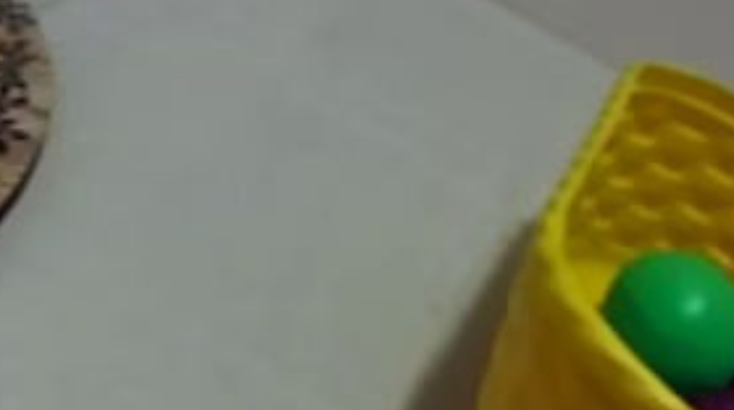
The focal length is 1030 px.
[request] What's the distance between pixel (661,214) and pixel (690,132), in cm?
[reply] About 4.2 centimeters
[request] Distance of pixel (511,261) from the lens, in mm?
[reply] About 447 millimeters
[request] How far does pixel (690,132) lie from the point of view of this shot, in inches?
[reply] About 16.7 inches
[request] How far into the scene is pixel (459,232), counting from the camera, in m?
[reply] About 0.447 meters
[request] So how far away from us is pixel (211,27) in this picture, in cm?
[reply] About 49.4 centimeters
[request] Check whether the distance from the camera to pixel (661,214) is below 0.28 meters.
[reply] No
